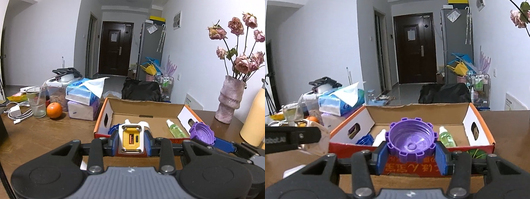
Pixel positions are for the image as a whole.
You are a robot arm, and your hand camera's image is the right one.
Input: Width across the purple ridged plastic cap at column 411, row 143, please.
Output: 2 in
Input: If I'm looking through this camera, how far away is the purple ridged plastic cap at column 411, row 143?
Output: 6 in
